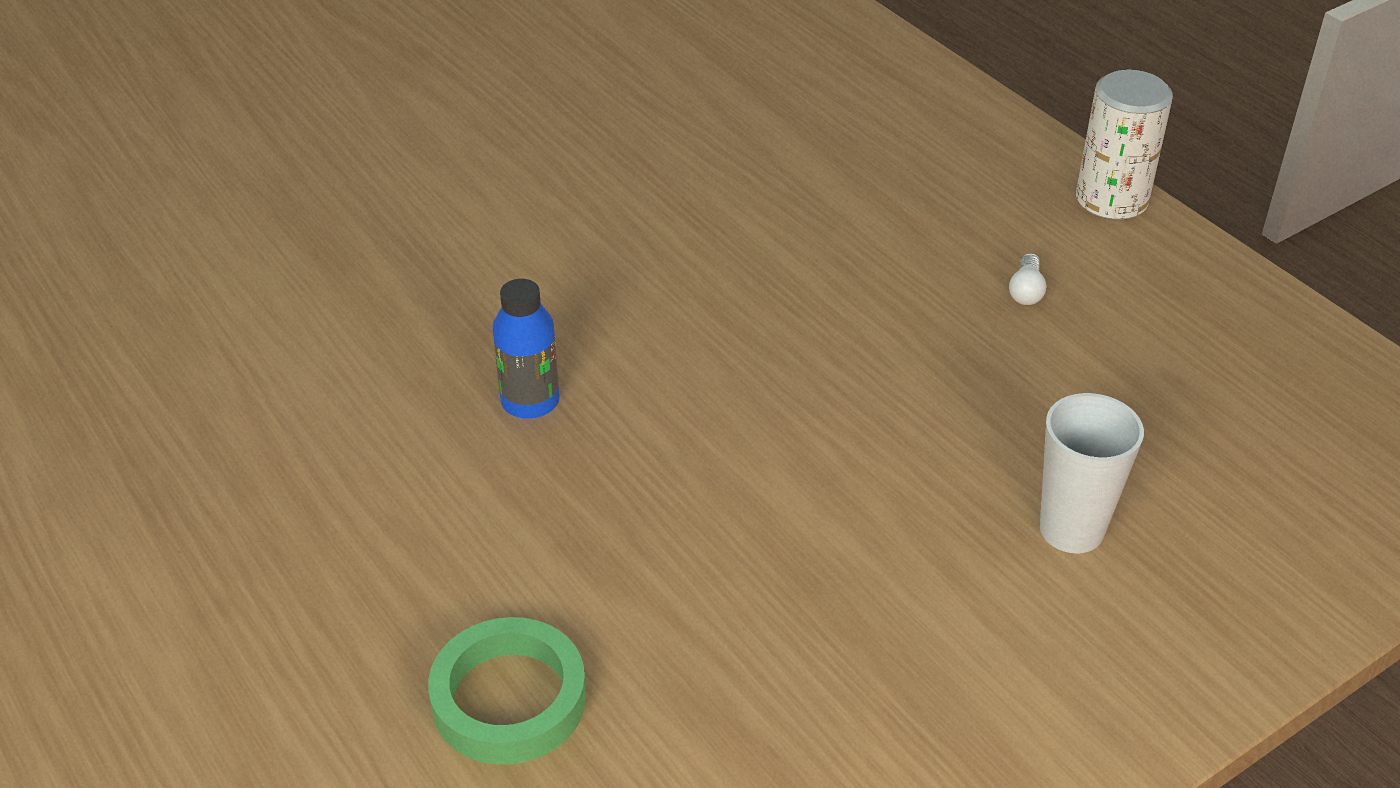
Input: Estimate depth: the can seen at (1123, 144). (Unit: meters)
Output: 1.46 m.
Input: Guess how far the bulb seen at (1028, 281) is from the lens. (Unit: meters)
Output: 1.42 m.
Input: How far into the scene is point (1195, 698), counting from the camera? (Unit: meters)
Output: 1.14 m.
